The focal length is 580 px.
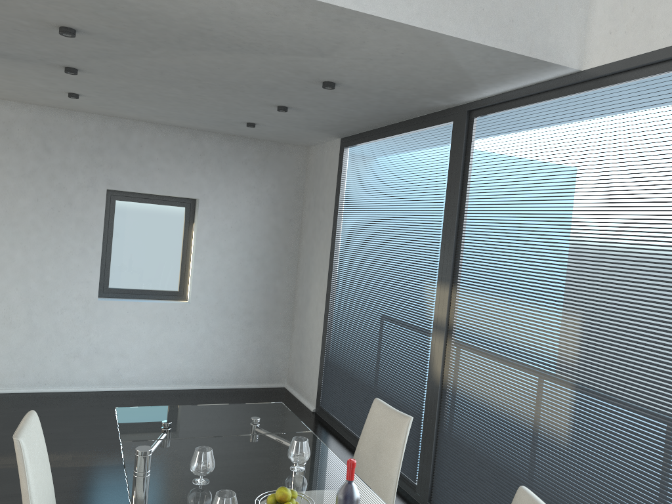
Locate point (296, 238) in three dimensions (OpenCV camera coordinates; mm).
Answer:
(-444, -150, 6506)

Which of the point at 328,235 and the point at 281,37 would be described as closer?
the point at 281,37

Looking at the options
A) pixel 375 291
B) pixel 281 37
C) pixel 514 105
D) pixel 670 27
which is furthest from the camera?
pixel 375 291

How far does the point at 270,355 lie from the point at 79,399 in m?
1.98

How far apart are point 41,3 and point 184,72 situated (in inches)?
42.8

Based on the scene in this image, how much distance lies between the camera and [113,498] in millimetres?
3627

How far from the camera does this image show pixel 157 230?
611 centimetres

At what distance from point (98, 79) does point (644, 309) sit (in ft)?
12.2

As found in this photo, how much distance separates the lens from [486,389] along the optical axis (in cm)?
341

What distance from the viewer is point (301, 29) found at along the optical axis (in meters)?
2.71

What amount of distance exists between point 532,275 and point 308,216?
11.6 ft

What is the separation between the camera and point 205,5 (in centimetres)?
251

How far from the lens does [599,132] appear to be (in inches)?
111

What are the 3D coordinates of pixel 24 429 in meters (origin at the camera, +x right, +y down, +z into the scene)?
(-1.14, 0.65, 2.13)

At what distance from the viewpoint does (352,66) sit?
3.22 m

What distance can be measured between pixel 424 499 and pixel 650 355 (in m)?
2.03

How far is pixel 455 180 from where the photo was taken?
151 inches

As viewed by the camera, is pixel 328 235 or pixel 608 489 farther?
pixel 328 235

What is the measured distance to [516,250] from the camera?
3256 millimetres

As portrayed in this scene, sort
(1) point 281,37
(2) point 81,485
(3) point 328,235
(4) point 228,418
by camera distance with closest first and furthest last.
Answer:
(1) point 281,37
(4) point 228,418
(2) point 81,485
(3) point 328,235

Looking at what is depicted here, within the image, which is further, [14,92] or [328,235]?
[328,235]

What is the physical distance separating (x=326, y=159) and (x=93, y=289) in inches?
104

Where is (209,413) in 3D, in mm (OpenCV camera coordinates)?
(-688, 876, 3151)
